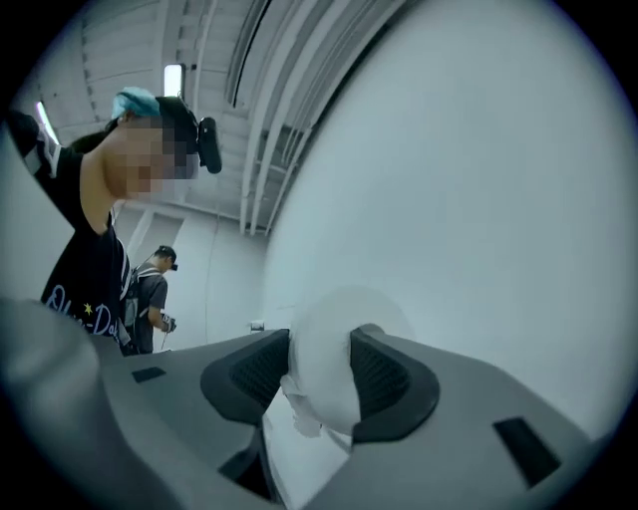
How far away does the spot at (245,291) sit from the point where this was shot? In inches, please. 78.7 in from the camera.
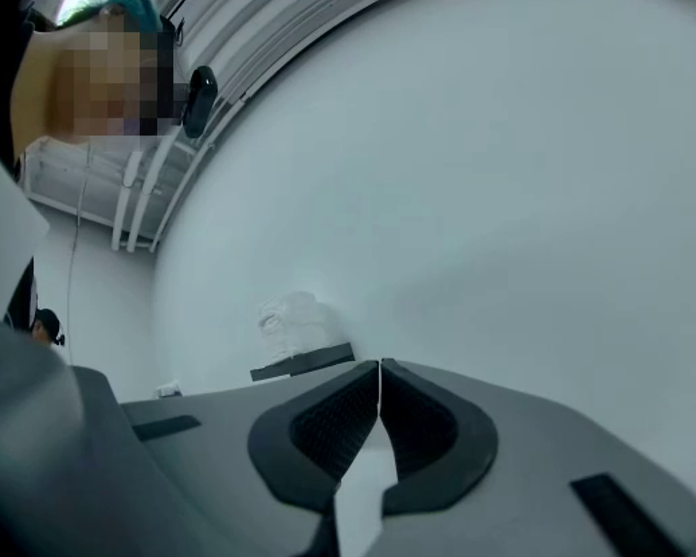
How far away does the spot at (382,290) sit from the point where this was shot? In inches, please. 12.7 in from the camera.
